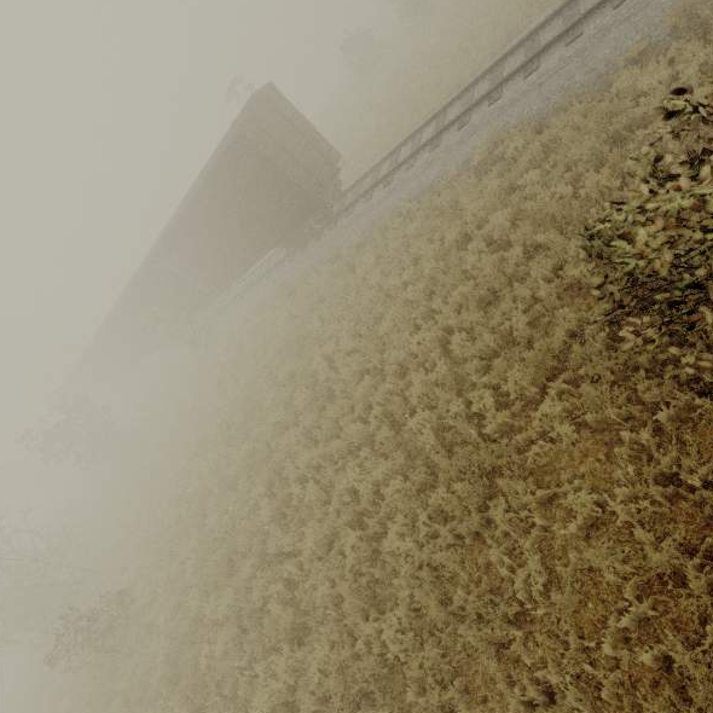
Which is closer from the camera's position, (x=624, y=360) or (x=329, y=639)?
(x=624, y=360)

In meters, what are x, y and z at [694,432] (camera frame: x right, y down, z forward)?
(3.93, 0.88, 4.53)

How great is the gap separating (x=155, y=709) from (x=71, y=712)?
22.9 feet

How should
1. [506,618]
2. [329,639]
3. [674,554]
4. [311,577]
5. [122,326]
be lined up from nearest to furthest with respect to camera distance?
1. [674,554]
2. [506,618]
3. [329,639]
4. [311,577]
5. [122,326]

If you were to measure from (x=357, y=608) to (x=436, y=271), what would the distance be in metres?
7.31

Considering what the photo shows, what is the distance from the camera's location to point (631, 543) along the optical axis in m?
4.42

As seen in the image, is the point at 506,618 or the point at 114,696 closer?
the point at 506,618

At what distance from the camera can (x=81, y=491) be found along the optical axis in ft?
98.8

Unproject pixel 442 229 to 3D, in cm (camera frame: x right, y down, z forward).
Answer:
(230, -340, 1044)

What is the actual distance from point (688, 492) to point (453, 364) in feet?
13.6

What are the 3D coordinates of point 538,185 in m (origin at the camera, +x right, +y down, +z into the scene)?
(3.91, -3.67, 8.44)

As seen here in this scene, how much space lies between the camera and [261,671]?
701 centimetres

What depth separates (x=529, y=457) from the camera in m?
5.43

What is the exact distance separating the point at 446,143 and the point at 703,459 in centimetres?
1108

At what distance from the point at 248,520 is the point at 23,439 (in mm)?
21809

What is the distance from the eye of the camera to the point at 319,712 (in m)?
6.10

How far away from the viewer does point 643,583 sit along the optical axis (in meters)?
4.17

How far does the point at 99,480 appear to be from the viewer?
2671 cm

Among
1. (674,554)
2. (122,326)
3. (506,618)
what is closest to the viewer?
(674,554)

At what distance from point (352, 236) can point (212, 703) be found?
13153mm

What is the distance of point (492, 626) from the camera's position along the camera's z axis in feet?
15.6

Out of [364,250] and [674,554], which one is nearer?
[674,554]

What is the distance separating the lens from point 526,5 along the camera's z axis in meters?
13.8
